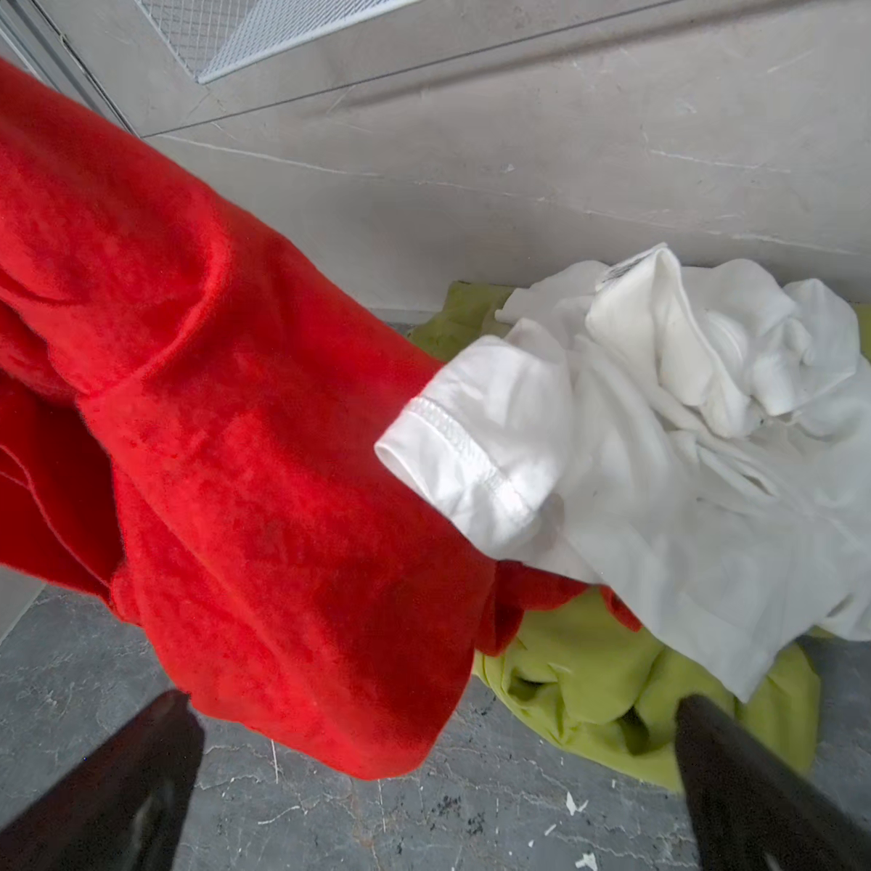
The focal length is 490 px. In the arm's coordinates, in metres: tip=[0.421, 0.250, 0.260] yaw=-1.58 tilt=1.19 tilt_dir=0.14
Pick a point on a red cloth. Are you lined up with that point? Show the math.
Red cloth: at (99, 394)
Going straight down, the gripper lands at: (578, 812)
Error right in the picture: about -0.086 m
Error up in the picture: about 0.075 m
Picture right, in the arm's axes = (cos(yaw), sin(yaw)) = (cos(-1.58), sin(-1.58)) = (-0.009, -1.000)
Picture up, in the arm's axes = (-sin(yaw), cos(yaw)) = (1.000, -0.009)
Move = error right * picture right + error up * picture up = -0.086 * (-0.009, -1.000) + 0.075 * (1.000, -0.009) = (0.076, 0.085) m
New position = tip + move = (0.421, 0.250) + (0.076, 0.085) = (0.497, 0.335) m
Distance to move = sqrt(0.076^2 + 0.085^2) = 0.114 m
Lined up (within 0.02 m)? 0.114 >= 0.02, so no
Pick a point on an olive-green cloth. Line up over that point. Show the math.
Olive-green cloth: at (589, 679)
Going straight down, the gripper lands at: (578, 812)
Error right in the picture: about 0.022 m
Error up in the picture: about 0.047 m
Picture right, in the arm's axes = (cos(yaw), sin(yaw)) = (cos(-1.58), sin(-1.58)) = (-0.009, -1.000)
Picture up, in the arm's axes = (-sin(yaw), cos(yaw)) = (1.000, -0.009)
Move = error right * picture right + error up * picture up = 0.022 * (-0.009, -1.000) + 0.047 * (1.000, -0.009) = (0.047, -0.022) m
New position = tip + move = (0.421, 0.250) + (0.047, -0.022) = (0.468, 0.228) m
Distance to move = sqrt(0.047^2 + (-0.022)^2) = 0.052 m
Already lined up (within 0.02 m)? 0.052 >= 0.02, so no
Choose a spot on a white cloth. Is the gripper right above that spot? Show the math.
White cloth: at (665, 446)
Going straight down, the gripper lands at: (578, 812)
Error right in the picture: about 0.078 m
Error up in the picture: about 0.118 m
Picture right, in the arm's axes = (cos(yaw), sin(yaw)) = (cos(-1.58), sin(-1.58)) = (-0.009, -1.000)
Picture up, in the arm's axes = (-sin(yaw), cos(yaw)) = (1.000, -0.009)
Move = error right * picture right + error up * picture up = 0.078 * (-0.009, -1.000) + 0.118 * (1.000, -0.009) = (0.117, -0.079) m
New position = tip + move = (0.421, 0.250) + (0.117, -0.079) = (0.538, 0.171) m
Distance to move = sqrt(0.117^2 + (-0.079)^2) = 0.141 m
Lined up (within 0.02 m)? 0.141 >= 0.02, so no
